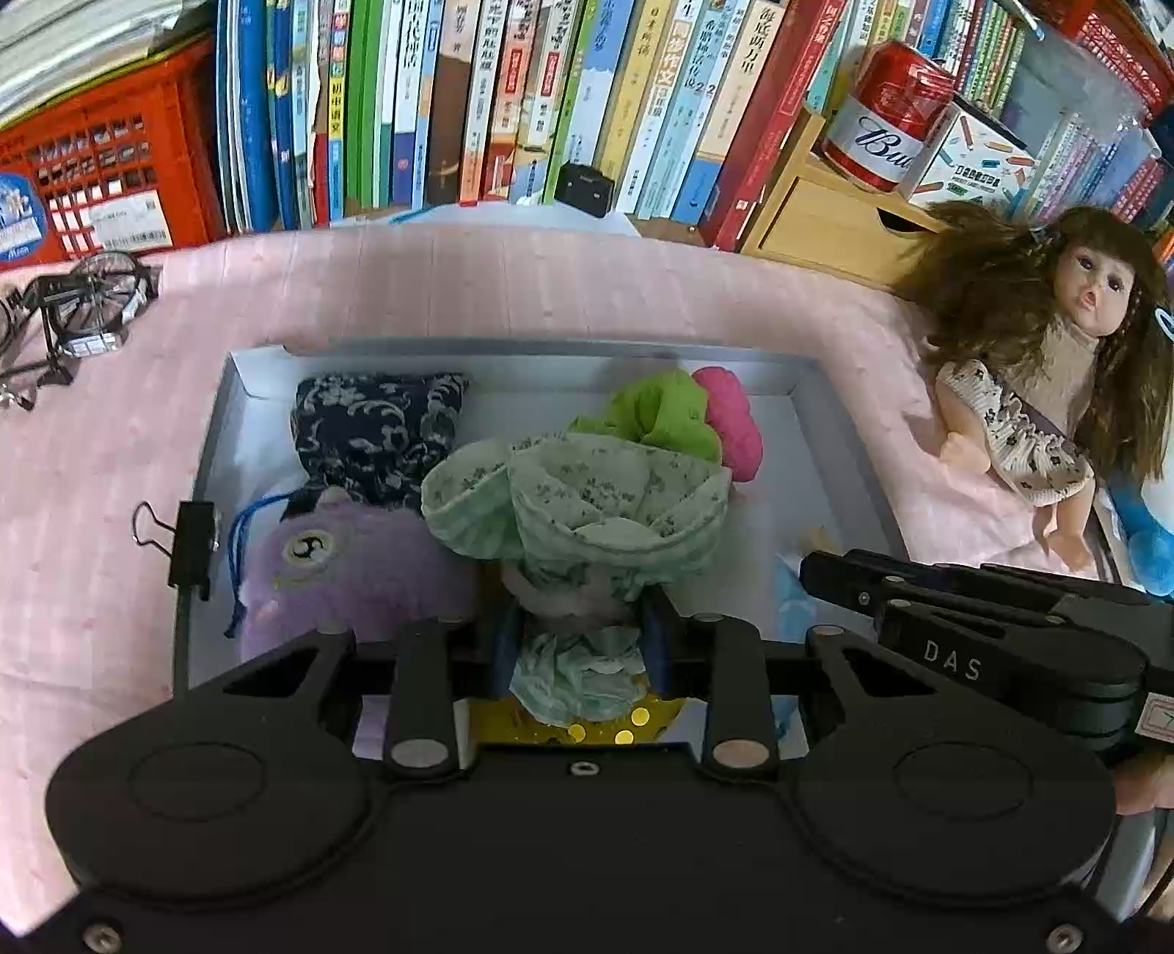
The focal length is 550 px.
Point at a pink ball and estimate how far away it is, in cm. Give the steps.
Pixel: (734, 426)
Edges: (712, 366), (752, 480)
Size in the image = √((752 − 712)² + (480 − 366)²) = 121 px
True size ≈ 4.7 cm
Depth = focal length × true size ÷ size in the image = 550 × 4.7 ÷ 121 = 21.4 cm
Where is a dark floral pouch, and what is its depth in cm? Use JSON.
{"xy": [375, 434], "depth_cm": 18.9}
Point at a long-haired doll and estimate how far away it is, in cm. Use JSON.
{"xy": [1043, 382], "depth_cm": 29.3}
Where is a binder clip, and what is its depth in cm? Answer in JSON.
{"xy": [191, 544], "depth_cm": 15.6}
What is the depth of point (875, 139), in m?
0.286
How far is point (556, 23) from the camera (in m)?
0.246
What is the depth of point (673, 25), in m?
0.257
